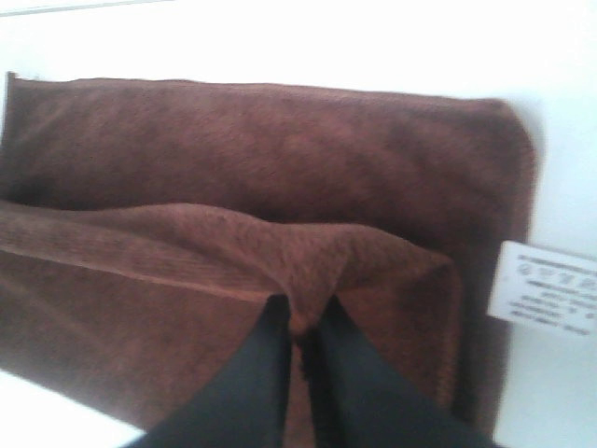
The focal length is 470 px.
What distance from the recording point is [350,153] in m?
0.155

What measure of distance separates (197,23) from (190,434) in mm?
177

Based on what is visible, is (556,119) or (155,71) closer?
(556,119)

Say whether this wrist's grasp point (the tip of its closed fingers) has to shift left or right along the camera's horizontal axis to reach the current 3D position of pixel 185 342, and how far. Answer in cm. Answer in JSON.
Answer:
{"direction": "left", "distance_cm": 4.3}

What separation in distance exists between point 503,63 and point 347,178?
0.189 ft

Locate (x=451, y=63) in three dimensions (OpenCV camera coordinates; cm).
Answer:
(4.8, -4.5, 14.6)

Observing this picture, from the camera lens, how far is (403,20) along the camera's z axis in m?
0.157

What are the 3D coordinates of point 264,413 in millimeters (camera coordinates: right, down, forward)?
(-5, 30, 68)

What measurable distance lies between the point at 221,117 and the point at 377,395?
134 millimetres

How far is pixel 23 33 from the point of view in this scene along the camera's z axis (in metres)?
0.252

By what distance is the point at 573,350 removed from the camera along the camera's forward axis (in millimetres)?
122

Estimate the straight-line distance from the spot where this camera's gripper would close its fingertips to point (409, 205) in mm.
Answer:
52

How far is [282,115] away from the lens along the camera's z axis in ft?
0.559

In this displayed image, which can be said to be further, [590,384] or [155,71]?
[155,71]

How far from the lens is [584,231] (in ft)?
0.409

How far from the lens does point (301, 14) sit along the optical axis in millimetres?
176

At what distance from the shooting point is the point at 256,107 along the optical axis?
17.6 cm

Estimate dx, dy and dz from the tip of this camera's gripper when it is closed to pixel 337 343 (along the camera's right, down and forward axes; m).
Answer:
(0.007, -0.005, -0.029)

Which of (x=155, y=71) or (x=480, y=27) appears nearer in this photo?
(x=480, y=27)

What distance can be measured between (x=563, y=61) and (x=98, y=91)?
190 millimetres

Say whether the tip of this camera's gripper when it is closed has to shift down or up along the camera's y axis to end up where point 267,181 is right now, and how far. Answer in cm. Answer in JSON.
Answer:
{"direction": "up", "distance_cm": 4.1}

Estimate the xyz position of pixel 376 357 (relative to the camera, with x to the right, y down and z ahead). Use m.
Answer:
(0.014, 0.028, 0.087)

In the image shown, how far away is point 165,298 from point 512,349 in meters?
0.123

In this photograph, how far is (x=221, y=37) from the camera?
19.2 centimetres

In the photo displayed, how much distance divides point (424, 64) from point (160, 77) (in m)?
0.112
